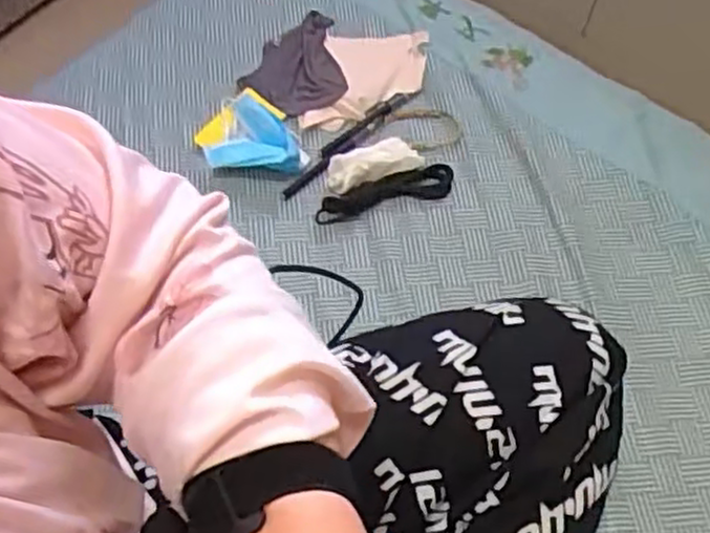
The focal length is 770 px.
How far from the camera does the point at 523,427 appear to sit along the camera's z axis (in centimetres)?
52.0

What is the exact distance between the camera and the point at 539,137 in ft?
2.67

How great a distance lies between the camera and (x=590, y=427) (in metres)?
0.53

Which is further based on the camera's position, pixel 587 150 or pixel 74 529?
pixel 587 150

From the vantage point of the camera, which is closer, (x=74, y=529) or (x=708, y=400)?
(x=74, y=529)

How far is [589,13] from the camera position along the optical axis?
1557mm

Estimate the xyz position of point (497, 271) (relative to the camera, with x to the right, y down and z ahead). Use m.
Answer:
(0.138, 0.005, 0.740)

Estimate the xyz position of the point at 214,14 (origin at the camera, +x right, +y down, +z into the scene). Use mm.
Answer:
(-160, -288, 884)

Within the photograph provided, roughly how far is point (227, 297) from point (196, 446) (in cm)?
6.5

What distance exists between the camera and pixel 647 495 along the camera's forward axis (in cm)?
63.3

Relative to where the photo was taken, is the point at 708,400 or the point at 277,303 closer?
the point at 277,303

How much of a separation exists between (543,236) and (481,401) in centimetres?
27.7

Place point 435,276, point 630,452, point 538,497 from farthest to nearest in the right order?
1. point 435,276
2. point 630,452
3. point 538,497

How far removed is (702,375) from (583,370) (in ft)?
0.70

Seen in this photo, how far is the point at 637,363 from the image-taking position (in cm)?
69.0

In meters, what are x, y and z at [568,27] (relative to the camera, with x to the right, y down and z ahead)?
(0.462, -0.515, 1.651)

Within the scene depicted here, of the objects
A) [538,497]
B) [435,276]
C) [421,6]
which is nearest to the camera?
[538,497]

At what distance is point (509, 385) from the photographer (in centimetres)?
52.8

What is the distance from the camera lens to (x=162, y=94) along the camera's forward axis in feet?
2.72

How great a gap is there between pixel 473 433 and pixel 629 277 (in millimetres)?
292

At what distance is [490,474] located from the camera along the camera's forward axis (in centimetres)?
52.0

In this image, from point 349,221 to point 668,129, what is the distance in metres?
0.37

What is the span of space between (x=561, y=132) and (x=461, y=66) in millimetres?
135
